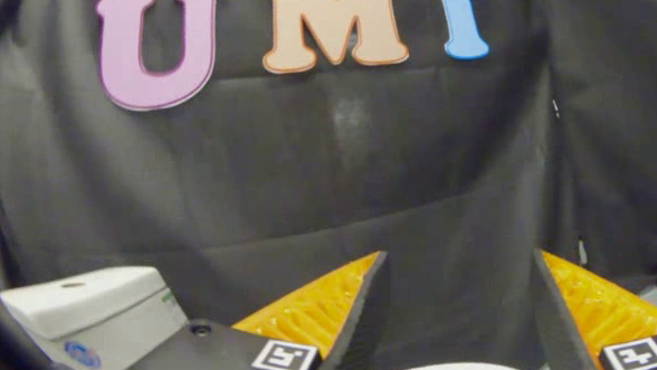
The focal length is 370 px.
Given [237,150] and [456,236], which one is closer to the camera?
[237,150]

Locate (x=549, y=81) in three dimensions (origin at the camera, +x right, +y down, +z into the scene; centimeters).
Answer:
(68.7, -37.0, 95.6)

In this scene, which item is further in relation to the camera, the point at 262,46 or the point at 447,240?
the point at 447,240

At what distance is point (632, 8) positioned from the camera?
650 mm

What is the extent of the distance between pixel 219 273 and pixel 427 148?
22.17 inches

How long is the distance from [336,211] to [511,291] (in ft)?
1.745

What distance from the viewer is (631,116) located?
780 millimetres

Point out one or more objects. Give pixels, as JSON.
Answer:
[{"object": "tank", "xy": [87, 313]}]

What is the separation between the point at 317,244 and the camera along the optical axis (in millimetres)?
750

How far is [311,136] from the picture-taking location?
0.747 m

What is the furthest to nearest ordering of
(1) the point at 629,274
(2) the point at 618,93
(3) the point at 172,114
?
(1) the point at 629,274
(2) the point at 618,93
(3) the point at 172,114

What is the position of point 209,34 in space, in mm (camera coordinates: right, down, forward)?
(-274, -327, 682)

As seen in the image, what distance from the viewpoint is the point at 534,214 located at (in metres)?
0.886

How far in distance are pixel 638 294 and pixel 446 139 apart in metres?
0.948

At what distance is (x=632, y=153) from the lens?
31.95 inches

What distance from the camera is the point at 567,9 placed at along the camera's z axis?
2.837 feet

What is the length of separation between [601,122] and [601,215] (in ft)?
1.160

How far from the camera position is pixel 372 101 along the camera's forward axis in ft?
2.568
